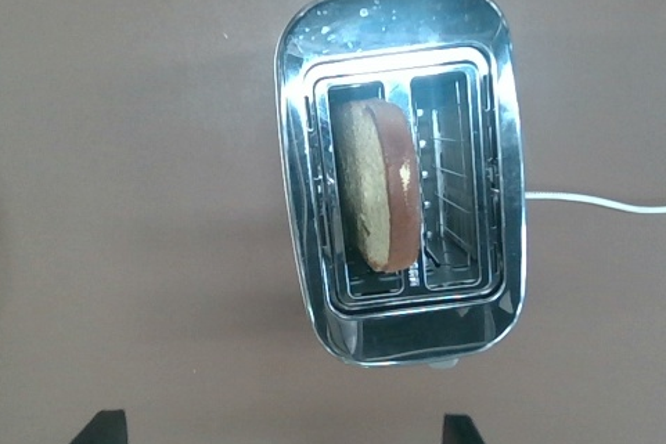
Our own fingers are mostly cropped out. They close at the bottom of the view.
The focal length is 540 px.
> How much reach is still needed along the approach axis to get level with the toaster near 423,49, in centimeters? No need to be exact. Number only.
18
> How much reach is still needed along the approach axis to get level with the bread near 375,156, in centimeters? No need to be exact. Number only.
15
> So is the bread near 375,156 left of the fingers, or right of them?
right
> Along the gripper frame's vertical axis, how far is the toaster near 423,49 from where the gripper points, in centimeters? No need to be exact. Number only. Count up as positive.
15
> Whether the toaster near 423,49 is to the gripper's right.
Yep.
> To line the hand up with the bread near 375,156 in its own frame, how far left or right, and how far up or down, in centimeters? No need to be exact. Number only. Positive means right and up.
(4, 9)
